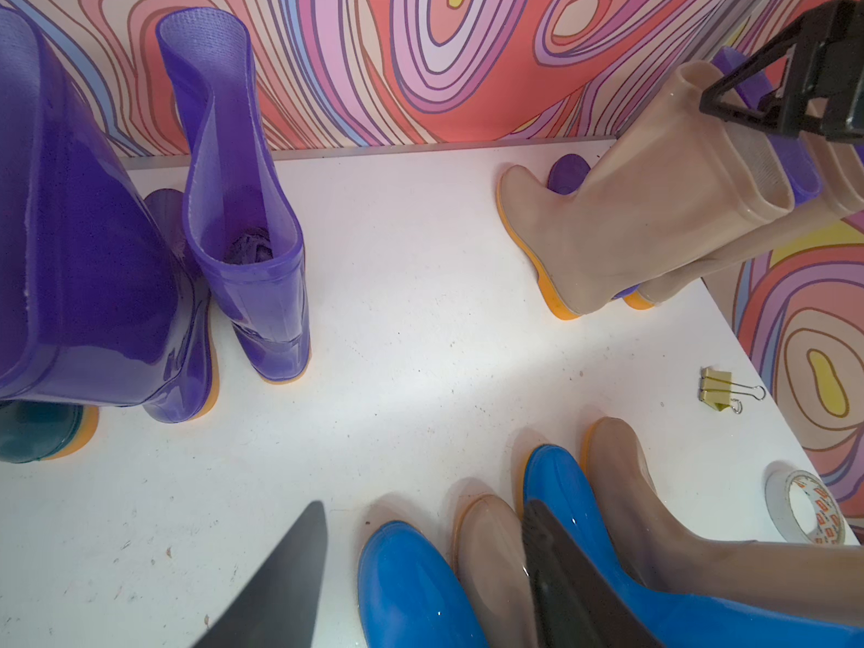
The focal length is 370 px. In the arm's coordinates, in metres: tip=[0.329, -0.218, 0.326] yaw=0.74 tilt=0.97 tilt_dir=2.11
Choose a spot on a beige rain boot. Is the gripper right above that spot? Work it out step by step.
Beige rain boot: pixel (851, 585)
Where the gripper would land: (338, 518)
Gap right in the picture ~ 0.293 m
Gap up in the picture ~ -0.035 m
Picture right, in the arm's axes = (cos(yaw), sin(yaw)) = (cos(0.74), sin(0.74)) = (0.738, 0.674)
Picture up, in the arm's axes = (-sin(yaw), cos(yaw)) = (-0.674, 0.738)
Move = gap right * picture right + gap up * picture up = 0.293 * (0.738, 0.674) + (-0.035) * (-0.674, 0.738) = (0.240, 0.172) m
Target = tip + move = (0.329, -0.218) + (0.240, 0.172) = (0.569, -0.046) m
Distance to move = sqrt(0.240**2 + 0.172**2) = 0.295 m
Lined up (within 0.02 m)? 0.295 >= 0.02, so no
